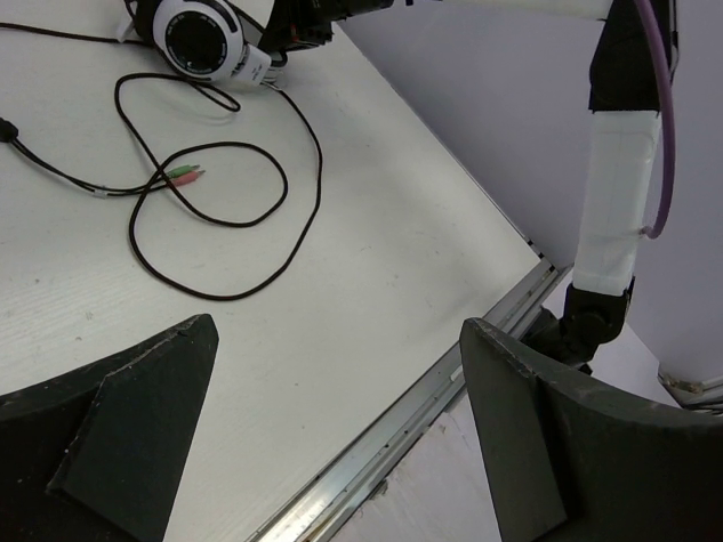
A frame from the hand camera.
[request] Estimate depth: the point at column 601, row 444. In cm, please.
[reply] Estimated at 6.5 cm.
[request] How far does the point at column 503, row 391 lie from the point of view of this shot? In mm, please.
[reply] Maybe 108 mm.
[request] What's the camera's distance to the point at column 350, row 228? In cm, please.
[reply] That's 55.0 cm.
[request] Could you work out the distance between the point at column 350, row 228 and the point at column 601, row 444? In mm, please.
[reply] Looks like 494 mm.
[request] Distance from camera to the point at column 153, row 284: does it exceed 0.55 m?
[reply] no
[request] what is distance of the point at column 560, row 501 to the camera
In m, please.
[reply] Looks like 0.078 m.
